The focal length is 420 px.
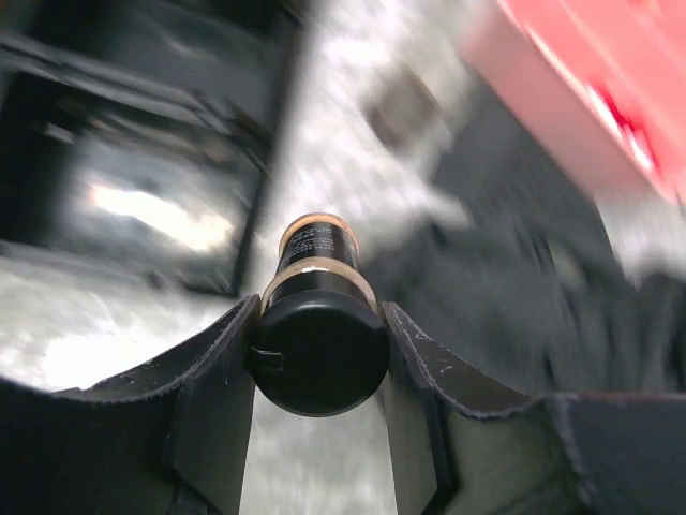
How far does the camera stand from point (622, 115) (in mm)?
375

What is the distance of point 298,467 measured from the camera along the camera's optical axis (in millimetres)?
341

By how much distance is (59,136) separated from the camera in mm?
318

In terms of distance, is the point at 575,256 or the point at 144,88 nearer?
the point at 144,88

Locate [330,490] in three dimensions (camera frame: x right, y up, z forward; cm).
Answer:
(-0.9, -19.1, 34.5)

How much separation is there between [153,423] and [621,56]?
1.658ft

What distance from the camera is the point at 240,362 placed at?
0.362 feet

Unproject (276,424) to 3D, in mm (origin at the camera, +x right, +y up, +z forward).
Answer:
(-53, -134, 341)

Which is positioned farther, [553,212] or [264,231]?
[553,212]

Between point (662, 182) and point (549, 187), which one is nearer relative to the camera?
point (662, 182)

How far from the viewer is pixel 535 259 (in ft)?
1.186

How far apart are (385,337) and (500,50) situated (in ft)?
1.112

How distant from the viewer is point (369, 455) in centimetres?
35.4

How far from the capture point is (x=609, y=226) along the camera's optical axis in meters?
0.429

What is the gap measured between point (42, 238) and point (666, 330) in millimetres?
457

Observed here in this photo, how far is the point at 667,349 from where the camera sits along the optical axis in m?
0.295

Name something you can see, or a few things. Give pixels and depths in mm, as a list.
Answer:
- bottle [319, 359]: 121 mm

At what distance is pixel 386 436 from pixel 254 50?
35.1cm
